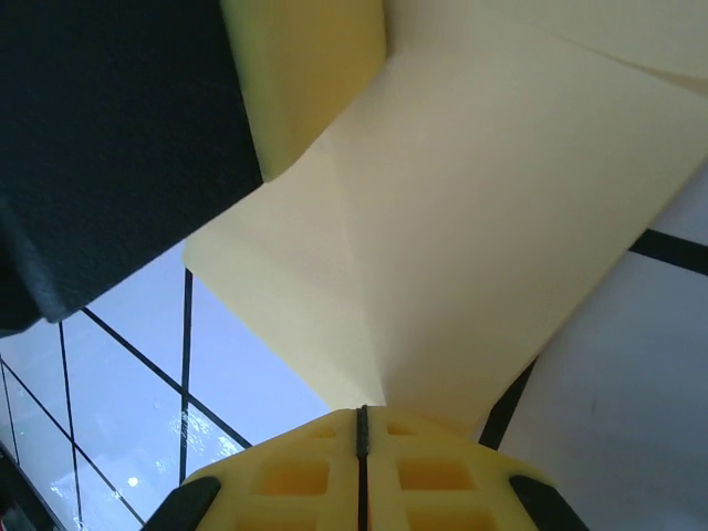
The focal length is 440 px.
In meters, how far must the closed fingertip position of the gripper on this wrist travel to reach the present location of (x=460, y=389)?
0.022

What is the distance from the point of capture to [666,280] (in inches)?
2.57

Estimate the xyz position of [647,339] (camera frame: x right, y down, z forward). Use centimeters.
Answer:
(4.7, 1.1, 6.8)

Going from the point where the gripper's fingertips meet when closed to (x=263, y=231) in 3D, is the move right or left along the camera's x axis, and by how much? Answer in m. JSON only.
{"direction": "left", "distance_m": 0.025}

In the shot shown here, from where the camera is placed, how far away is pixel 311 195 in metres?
0.101

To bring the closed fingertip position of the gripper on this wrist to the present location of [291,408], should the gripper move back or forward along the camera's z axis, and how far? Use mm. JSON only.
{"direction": "forward", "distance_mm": 31}

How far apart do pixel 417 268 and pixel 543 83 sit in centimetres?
4.0

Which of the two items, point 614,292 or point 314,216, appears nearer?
point 614,292

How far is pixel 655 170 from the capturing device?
0.206 ft

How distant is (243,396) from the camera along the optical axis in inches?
5.35

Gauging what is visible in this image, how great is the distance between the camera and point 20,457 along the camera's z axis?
32.2cm

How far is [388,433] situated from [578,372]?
0.035m

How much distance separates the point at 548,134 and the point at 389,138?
0.097 ft

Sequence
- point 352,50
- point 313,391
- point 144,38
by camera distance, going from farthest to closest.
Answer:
point 313,391, point 352,50, point 144,38

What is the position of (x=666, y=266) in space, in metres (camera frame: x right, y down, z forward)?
(0.047, -0.001, 0.065)

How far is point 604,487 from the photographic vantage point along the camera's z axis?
0.255 ft

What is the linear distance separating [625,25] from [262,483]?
0.280 feet

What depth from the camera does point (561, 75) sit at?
0.067m

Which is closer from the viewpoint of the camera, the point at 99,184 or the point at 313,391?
the point at 99,184

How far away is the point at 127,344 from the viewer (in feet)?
0.571

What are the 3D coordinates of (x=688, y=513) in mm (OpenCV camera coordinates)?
(55, 40, 71)

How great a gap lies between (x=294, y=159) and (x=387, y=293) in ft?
0.141

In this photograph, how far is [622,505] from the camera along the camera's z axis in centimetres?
7.7

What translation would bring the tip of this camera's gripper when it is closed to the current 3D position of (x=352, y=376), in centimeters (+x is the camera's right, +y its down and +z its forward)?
(-0.2, -0.8, 1.4)

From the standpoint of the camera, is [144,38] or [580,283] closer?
[144,38]

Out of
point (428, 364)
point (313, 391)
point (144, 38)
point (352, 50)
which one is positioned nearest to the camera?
point (144, 38)

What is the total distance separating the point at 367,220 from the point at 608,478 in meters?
0.066
